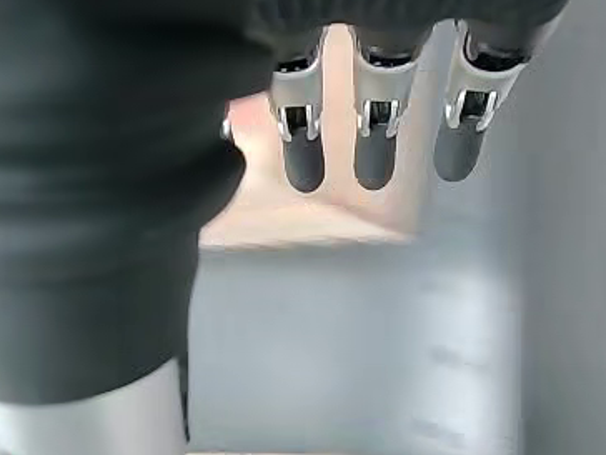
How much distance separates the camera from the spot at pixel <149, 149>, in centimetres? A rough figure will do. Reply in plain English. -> I'd say 6 cm.
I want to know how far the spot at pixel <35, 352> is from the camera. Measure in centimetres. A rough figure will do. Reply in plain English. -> 6 cm from the camera.
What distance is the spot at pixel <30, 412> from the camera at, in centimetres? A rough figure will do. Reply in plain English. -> The camera is 7 cm from the spot at pixel <30, 412>.
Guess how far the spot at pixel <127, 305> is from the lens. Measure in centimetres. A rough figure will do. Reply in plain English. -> Estimated at 6 cm.
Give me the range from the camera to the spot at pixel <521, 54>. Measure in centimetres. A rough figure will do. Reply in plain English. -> About 13 cm.
